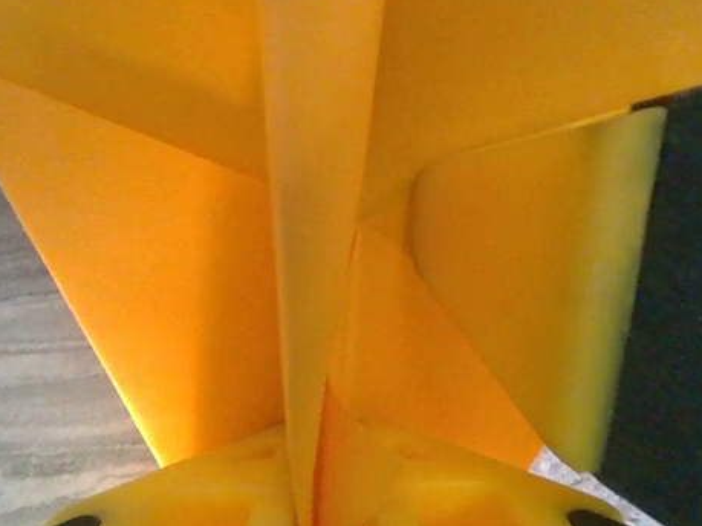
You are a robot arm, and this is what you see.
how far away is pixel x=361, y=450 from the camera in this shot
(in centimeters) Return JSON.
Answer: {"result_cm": 7.9}
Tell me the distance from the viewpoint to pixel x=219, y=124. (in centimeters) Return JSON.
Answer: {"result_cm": 7.6}
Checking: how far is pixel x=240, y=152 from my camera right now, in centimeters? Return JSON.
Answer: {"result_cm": 7.7}
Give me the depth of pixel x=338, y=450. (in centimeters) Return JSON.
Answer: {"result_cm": 7.9}
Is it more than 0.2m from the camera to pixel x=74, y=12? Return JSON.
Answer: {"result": false}
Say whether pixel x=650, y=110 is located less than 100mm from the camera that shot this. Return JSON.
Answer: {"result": true}
